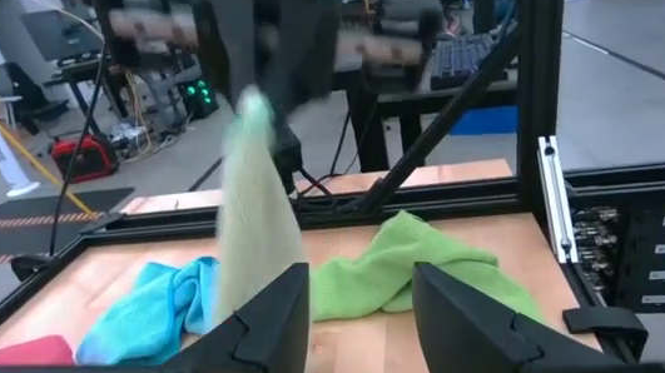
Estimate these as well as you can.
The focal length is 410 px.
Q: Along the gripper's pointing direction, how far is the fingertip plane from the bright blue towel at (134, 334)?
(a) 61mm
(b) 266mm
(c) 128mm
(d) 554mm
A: (b) 266mm
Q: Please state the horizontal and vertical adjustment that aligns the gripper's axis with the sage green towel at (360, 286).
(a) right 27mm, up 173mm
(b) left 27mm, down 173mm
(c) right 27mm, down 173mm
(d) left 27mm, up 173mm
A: (c) right 27mm, down 173mm
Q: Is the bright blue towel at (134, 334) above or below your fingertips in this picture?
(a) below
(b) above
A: (a) below
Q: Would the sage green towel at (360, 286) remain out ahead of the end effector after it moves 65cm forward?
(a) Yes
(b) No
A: (b) No
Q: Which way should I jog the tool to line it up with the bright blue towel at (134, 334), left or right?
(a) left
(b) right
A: (a) left
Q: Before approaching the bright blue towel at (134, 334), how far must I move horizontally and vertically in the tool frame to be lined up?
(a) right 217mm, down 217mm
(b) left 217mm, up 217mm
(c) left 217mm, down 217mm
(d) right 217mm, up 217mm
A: (c) left 217mm, down 217mm
